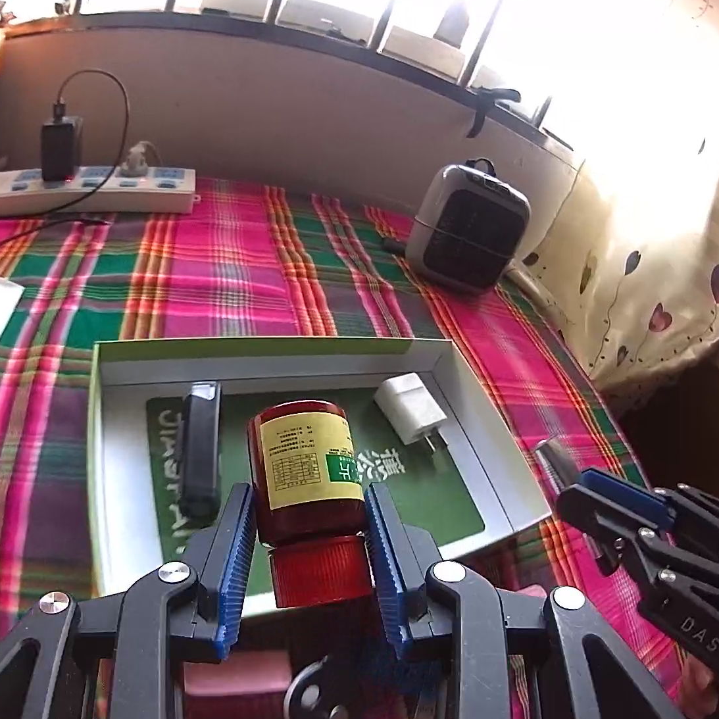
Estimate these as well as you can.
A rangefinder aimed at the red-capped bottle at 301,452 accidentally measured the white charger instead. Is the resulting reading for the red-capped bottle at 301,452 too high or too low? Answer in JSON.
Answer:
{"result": "too high"}
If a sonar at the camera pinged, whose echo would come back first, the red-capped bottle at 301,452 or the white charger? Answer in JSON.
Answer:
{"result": "the red-capped bottle"}
